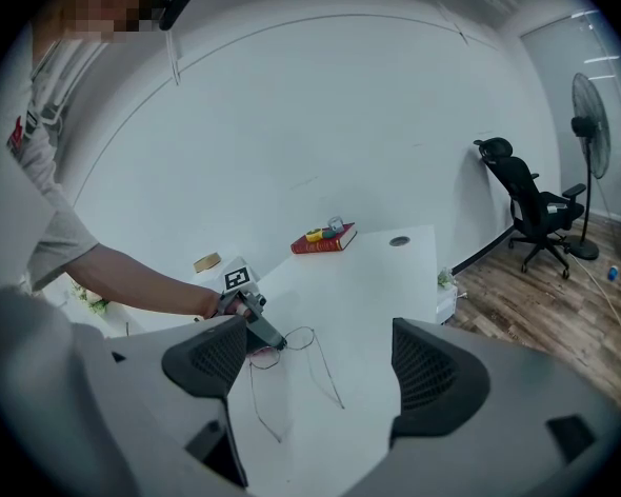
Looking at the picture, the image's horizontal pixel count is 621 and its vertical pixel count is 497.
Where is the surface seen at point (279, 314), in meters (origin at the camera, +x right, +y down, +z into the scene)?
(-0.080, 0.170, 0.393)

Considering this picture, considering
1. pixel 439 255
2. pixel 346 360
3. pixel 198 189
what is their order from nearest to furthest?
pixel 346 360 → pixel 198 189 → pixel 439 255

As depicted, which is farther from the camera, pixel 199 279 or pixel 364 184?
pixel 364 184

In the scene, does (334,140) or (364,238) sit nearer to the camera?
(364,238)

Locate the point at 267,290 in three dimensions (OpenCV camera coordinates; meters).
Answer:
(-0.149, 0.146, 0.541)

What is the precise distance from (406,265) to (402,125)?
35.63 inches

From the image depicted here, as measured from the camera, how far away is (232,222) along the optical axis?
877 mm

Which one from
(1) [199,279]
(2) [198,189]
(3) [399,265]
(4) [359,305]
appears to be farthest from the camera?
(2) [198,189]

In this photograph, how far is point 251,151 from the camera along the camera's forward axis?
29.53 inches

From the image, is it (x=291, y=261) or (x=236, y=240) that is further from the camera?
(x=236, y=240)

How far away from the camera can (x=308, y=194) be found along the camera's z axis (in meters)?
0.838

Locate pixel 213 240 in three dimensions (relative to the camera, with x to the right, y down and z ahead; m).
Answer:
(-0.606, -0.045, 0.908)

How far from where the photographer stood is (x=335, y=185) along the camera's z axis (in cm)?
82.6

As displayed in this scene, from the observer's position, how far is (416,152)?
75.9 centimetres

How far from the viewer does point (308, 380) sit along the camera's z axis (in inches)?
8.10

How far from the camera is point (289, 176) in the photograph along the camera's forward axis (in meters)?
0.803

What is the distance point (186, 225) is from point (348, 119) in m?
1.159

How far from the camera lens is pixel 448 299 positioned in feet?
2.430

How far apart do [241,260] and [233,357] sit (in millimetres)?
961

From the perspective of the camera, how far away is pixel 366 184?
827 mm

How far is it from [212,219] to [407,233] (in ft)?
3.304

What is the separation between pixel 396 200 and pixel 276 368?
3.219ft

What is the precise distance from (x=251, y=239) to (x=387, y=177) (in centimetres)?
88.6
